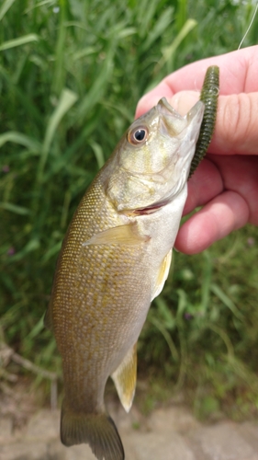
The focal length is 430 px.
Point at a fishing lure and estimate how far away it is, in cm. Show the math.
Position in the image: (207, 114)
Edges: (188, 178), (216, 65)
Apparent size = √((216 − 188)² + (178 − 65)²) = 116 px
Real size ≈ 6.3 cm
Depth = focal length × real size ÷ apparent size = 430 × 6.3 ÷ 116 = 23.4 cm
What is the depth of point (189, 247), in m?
0.282
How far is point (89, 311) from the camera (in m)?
0.240
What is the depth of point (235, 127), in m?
0.238
